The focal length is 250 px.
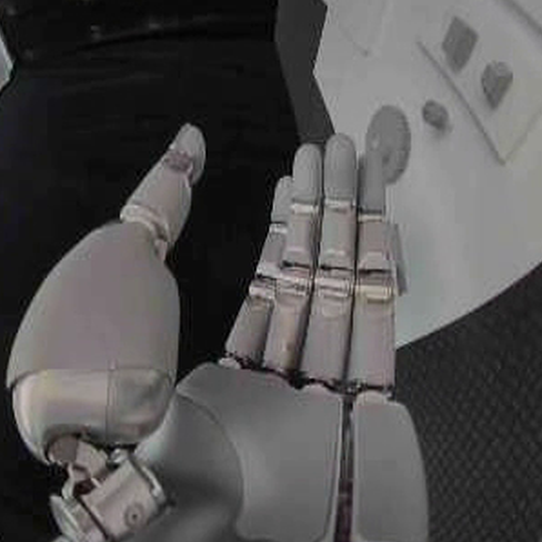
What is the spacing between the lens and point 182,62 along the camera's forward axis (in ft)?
3.276

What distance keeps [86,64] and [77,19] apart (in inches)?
9.78

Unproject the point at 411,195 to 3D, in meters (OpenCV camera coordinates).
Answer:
(0.134, -0.051, 0.214)

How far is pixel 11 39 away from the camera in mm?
639

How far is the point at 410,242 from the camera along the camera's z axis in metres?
0.225

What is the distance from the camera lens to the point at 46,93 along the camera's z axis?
31.32 inches

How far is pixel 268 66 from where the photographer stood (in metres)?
1.078

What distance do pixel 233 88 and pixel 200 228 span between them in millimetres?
637

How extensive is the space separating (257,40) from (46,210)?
4.157 feet

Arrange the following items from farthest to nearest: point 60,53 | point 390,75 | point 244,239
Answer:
point 60,53
point 244,239
point 390,75

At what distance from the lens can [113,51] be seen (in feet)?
3.137

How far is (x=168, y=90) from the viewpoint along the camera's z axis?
0.926m

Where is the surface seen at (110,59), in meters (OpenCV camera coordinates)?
(-0.835, -0.918, 0.935)

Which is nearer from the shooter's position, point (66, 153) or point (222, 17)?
point (66, 153)

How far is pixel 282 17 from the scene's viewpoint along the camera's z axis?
0.531m

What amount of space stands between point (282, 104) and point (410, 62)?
0.945 metres

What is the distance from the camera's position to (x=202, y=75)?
38.88 inches

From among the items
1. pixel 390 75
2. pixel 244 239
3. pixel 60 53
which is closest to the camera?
pixel 390 75

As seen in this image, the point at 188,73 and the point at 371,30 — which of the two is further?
the point at 188,73

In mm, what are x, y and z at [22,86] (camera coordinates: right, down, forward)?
(-1428, -851, 778)

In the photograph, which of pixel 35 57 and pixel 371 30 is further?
pixel 35 57

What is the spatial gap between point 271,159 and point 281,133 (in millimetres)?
122

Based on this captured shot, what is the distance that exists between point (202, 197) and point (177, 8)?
3.096 feet
